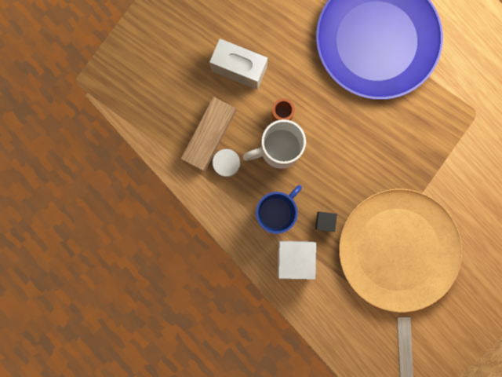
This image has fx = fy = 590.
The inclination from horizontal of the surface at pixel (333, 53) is 25°.
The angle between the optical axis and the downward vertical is 4°.
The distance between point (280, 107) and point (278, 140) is 6.3 cm.
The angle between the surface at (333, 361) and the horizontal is 0°.
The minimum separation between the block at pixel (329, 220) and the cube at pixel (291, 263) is 2.3 cm.
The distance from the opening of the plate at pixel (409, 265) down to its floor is 2.0 cm.
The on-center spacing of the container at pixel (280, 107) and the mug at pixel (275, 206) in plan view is 18.2 cm.
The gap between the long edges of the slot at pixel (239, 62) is 2.3 cm.
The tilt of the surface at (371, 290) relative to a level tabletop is 26°.
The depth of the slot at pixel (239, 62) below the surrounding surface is 0.7 cm.
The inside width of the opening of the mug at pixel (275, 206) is 6.4 cm.
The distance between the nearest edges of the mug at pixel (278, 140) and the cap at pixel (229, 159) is 1.6 cm.
